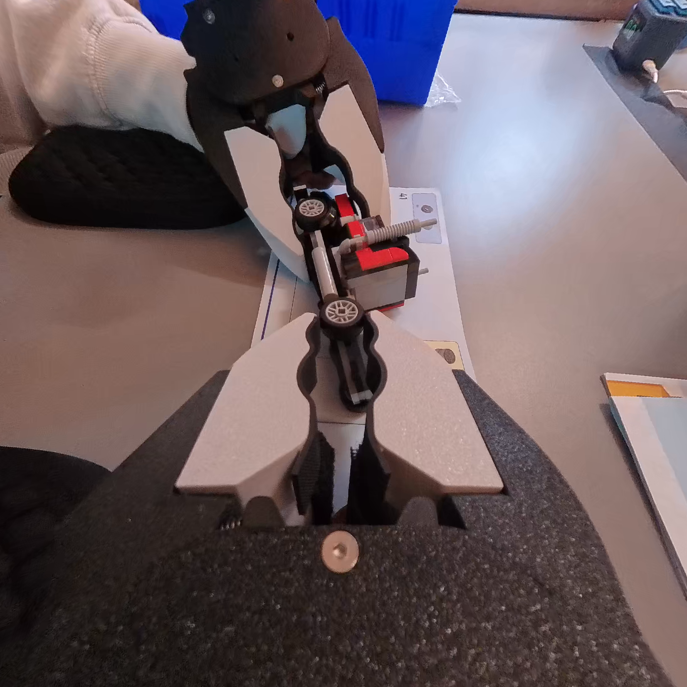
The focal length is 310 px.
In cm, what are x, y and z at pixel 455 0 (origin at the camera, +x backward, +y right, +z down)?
(-24.5, 9.2, -27.9)

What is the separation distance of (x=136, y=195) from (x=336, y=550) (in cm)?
25.9

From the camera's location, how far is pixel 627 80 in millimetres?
369

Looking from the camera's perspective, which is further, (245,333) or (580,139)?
(580,139)

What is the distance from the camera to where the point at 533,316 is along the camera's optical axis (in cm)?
19.5

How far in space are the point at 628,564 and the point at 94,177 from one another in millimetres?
380

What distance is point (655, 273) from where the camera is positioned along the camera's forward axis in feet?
0.706

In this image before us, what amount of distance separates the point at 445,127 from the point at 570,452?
310 mm

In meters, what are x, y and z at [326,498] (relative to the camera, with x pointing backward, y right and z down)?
(-0.141, -0.007, 0.069)

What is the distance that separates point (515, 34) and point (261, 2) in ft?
1.579

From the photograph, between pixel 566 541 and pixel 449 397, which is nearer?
pixel 566 541

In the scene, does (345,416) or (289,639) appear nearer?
(289,639)

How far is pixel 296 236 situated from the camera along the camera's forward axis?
0.599 feet

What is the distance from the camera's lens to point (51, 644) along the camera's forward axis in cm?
4.5

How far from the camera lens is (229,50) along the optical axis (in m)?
0.159

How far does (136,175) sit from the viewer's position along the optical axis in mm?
226

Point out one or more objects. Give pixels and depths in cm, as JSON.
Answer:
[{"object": "truck", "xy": [376, 263], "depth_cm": 15.5}, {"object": "white sleeve", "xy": [56, 55], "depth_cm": 21.2}, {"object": "grey ribbed exhaust pipe", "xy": [396, 229], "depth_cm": 16.1}, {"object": "black cushion", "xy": [116, 175], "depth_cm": 22.5}, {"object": "blue bin", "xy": [396, 27], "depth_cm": 26.7}]

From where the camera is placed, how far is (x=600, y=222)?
0.788 feet
